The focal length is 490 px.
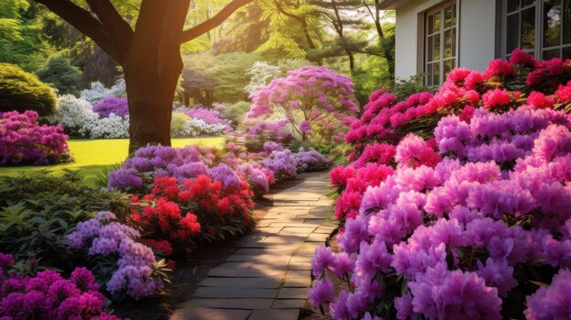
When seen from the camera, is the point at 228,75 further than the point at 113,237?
Yes

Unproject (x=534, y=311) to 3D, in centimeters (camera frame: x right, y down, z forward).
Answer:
(57, 35, 113)

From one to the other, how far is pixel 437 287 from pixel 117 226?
2505 millimetres

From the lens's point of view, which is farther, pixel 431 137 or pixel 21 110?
pixel 21 110

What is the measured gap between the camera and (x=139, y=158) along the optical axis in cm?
557

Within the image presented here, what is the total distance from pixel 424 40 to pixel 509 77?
5.09m

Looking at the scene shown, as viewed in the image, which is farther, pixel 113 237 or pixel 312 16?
pixel 312 16

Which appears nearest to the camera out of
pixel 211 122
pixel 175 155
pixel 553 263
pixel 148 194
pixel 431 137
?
pixel 553 263

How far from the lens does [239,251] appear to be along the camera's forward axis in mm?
4251

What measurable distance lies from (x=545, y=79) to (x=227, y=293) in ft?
9.38

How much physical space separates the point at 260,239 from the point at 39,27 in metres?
26.0

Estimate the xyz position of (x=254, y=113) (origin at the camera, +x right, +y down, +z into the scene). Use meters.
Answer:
(-0.82, -1.25, 13.13)

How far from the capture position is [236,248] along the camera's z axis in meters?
4.39

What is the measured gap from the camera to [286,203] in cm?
651

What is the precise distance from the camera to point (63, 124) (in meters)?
18.0

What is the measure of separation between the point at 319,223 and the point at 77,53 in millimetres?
29227

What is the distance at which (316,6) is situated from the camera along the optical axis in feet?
70.9

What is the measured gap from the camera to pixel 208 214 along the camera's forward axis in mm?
4560

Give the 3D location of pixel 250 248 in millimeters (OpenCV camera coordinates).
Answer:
(-312, 778, 4356)

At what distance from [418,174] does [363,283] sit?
0.55 meters

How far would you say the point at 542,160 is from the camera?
2.05m

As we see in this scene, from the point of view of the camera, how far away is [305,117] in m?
13.1

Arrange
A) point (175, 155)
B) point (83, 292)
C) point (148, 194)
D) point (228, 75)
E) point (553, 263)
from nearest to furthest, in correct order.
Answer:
1. point (553, 263)
2. point (83, 292)
3. point (148, 194)
4. point (175, 155)
5. point (228, 75)
